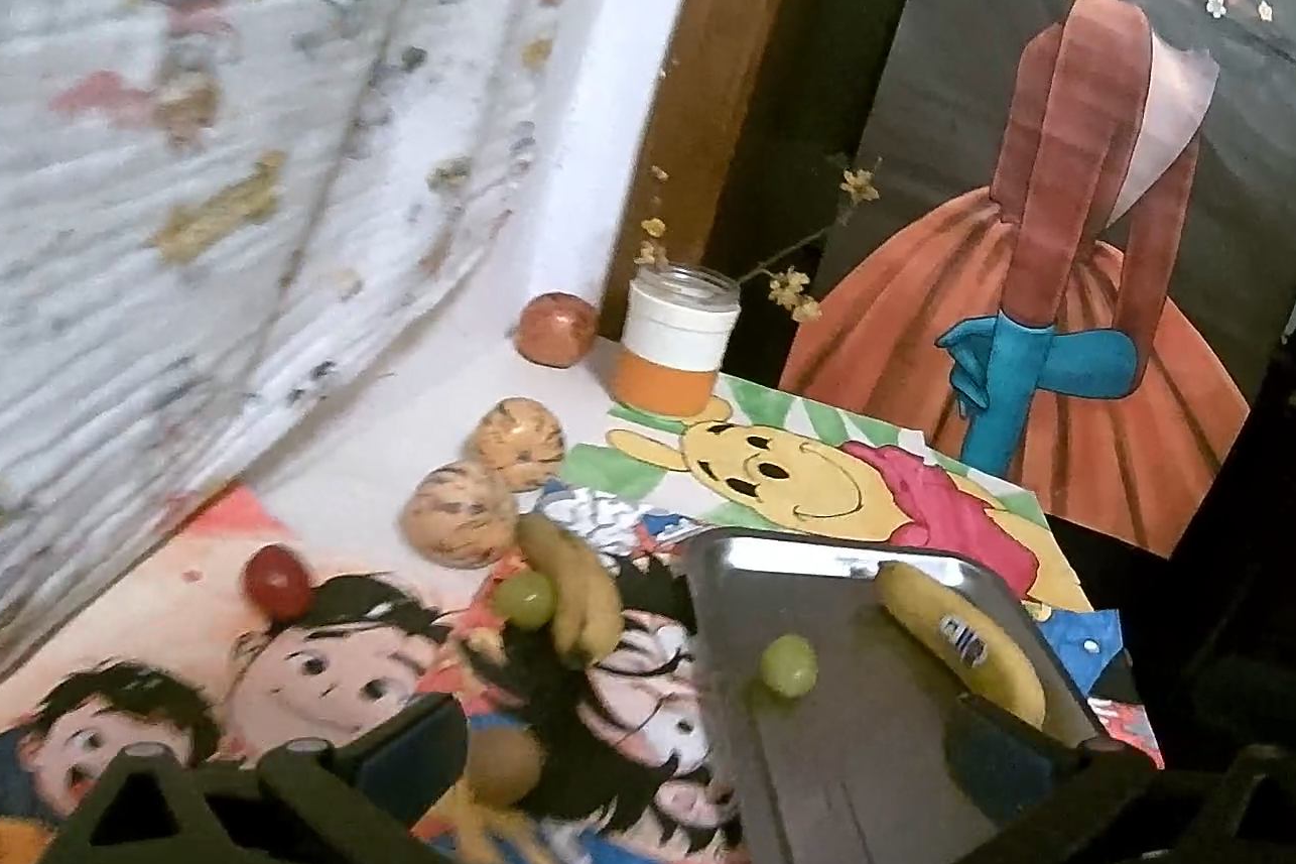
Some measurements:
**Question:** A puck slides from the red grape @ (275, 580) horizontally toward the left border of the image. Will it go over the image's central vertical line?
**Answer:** No.

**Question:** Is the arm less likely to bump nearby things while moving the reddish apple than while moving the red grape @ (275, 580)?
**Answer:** No.

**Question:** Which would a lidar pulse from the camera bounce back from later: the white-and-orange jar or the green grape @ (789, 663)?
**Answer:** The white-and-orange jar.

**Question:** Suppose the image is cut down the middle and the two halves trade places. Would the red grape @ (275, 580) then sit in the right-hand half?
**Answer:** Yes.

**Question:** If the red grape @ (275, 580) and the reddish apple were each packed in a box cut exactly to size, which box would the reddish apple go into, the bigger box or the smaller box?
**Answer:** The bigger box.

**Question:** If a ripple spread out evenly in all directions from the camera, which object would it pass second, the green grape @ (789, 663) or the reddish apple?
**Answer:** The reddish apple.

